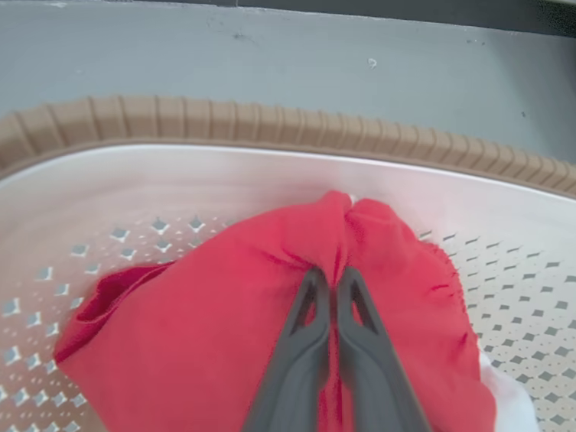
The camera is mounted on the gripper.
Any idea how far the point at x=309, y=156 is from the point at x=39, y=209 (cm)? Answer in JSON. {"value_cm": 7.9}
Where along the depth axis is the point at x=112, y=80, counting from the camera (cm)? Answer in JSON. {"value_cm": 28.6}
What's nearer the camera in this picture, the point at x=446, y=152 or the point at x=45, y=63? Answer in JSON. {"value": "point at x=446, y=152"}
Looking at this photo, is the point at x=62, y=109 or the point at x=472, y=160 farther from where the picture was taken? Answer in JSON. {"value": "point at x=472, y=160"}
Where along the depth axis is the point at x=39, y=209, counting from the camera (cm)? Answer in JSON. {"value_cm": 11.7}
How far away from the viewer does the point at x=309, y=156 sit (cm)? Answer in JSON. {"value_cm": 11.8}
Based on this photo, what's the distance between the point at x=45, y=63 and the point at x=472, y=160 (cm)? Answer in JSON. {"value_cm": 29.0}
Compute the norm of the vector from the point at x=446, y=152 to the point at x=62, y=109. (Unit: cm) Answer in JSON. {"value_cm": 10.9}
